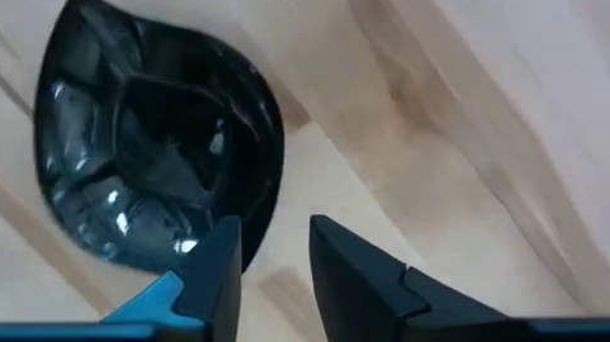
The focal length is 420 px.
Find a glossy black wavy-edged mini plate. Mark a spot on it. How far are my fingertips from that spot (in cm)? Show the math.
Where the fingertips would meet: pixel (285, 238), depth ≈ 10.9 cm
Glossy black wavy-edged mini plate: pixel (152, 151), depth ≈ 15.4 cm
Ahead = object depth - fingertip depth = 15.4 - 10.9 = 4.5 cm
Right of the fingertips ≈ -4.5 cm
Down from the fingertips ≈ -2.5 cm
Straight-line distance = √(ahead² + right² + down²) = √(4.5² + (-4.5)² + (-2.5)²) = 6.8 cm
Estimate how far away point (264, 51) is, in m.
0.149
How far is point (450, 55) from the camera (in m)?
0.143
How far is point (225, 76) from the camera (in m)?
0.139
